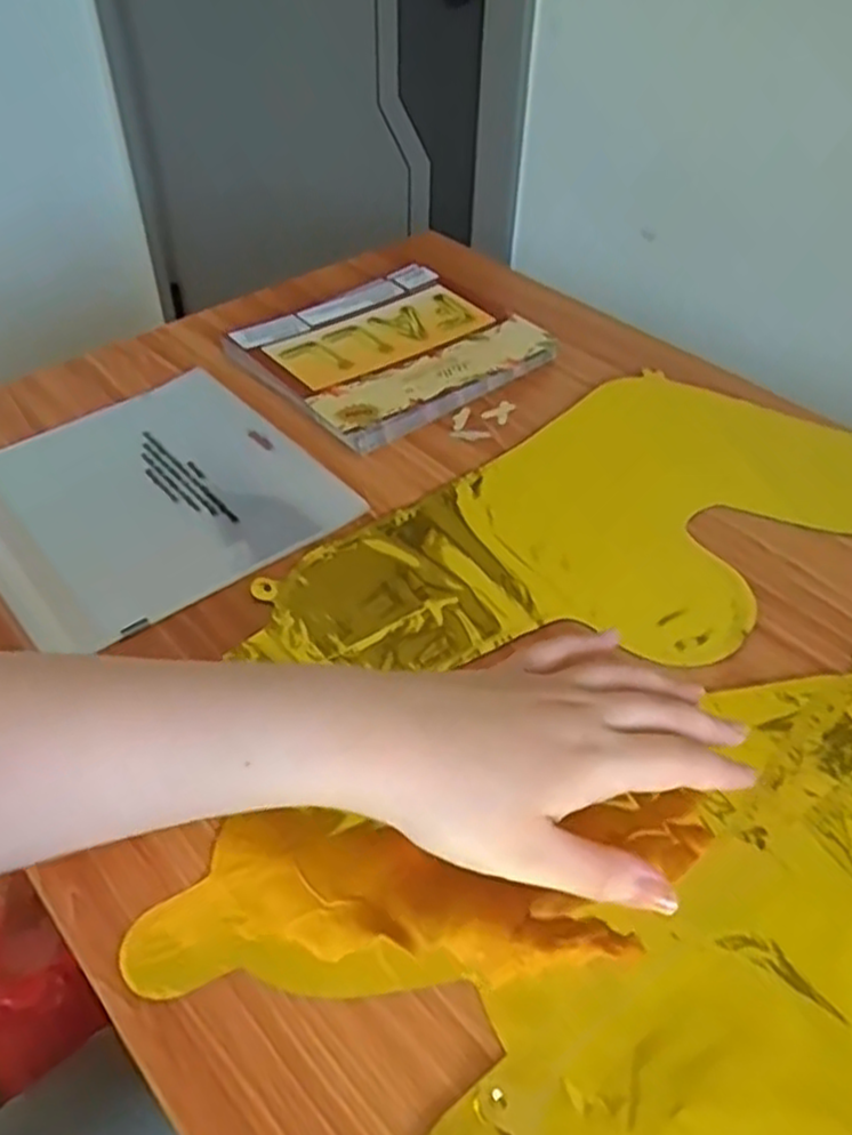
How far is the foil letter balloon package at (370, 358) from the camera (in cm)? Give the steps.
Edge pixels: (224, 339), (553, 356)
Actual span ≈ 24.7 cm
Span in pixels = √((553 − 224)² + (356 − 339)²) = 329 px
Focal length ≈ 830 px
Distance = focal length × actual span ÷ span in pixels = 830 × 24.7 ÷ 329 = 62.3 cm
